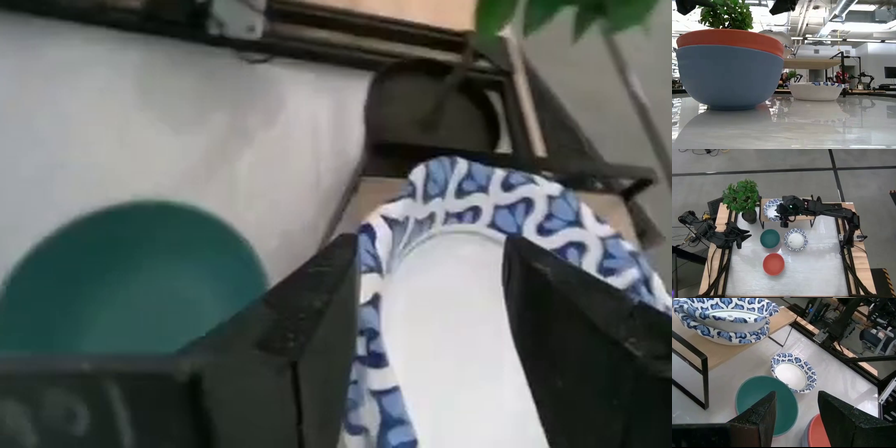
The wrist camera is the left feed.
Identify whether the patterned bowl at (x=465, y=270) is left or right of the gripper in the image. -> Right.
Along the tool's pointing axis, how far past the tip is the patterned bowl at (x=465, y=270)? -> 13.7 centimetres.
